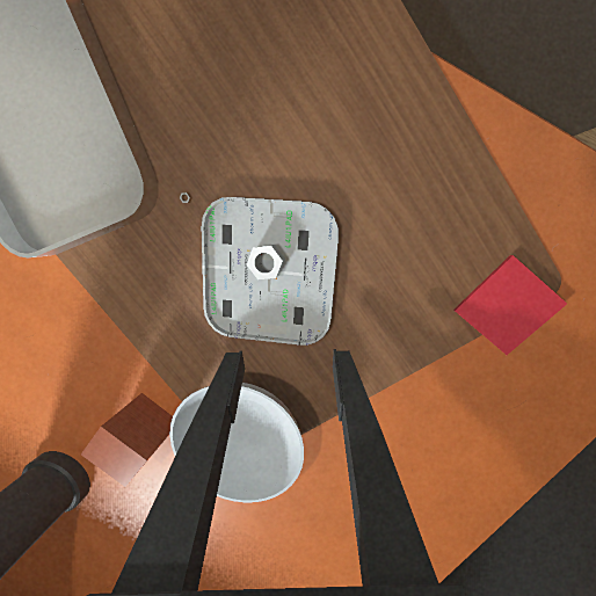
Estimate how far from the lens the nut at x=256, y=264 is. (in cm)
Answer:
31.2 centimetres
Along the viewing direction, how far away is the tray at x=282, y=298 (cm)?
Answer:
32.7 centimetres
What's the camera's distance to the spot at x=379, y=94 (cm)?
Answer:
27.2 centimetres
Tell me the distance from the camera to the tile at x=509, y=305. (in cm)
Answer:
29.0 centimetres
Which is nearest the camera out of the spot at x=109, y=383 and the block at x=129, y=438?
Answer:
The block at x=129, y=438
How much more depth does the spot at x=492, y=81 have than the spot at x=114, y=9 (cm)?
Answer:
39.8 centimetres
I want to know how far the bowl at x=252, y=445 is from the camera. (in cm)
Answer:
37.7 centimetres
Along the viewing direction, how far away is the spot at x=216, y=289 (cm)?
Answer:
33.6 centimetres
